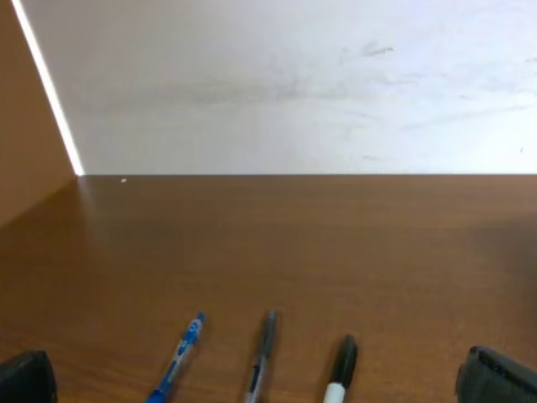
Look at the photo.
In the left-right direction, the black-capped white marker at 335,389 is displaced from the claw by 4.9 centimeters to the right.
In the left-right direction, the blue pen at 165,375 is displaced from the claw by 7.4 centimeters to the left.
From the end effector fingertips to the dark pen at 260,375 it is 22.1 centimeters.
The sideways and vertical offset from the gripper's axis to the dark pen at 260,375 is 0.1 centimeters to the left and 16.1 centimeters down.
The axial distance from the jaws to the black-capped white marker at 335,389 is 13.0 centimeters.
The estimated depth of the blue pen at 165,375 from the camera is 31.8 centimeters.
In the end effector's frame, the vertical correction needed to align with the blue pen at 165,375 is 17.2 centimeters down.
